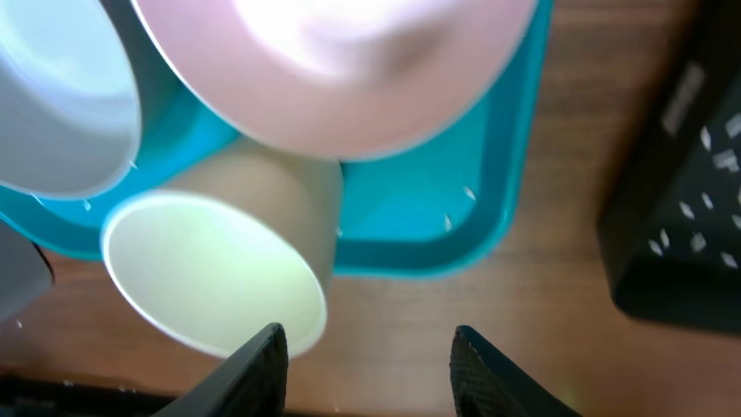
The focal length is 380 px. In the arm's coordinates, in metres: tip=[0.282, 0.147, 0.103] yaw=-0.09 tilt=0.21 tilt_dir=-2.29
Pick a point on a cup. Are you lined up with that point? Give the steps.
Cup: at (220, 241)
Going straight down, the gripper lands at: (396, 156)
Gap right in the picture ~ -0.068 m
Gap up in the picture ~ -0.017 m
Picture right, in the arm's axes = (cos(yaw), sin(yaw)) = (cos(-0.09), sin(-0.09)) = (0.996, -0.090)
Picture up, in the arm's axes = (-sin(yaw), cos(yaw)) = (0.090, 0.996)
Move = gap right * picture right + gap up * picture up = -0.068 * (0.996, -0.090) + (-0.017) * (0.090, 0.996) = (-0.069, -0.011) m
Target = tip + move = (0.282, 0.147) + (-0.069, -0.011) = (0.213, 0.136) m
Distance to move = sqrt((-0.069)**2 + (-0.011)**2) = 0.070 m
Lined up (within 0.02 m)? 0.070 >= 0.02, so no
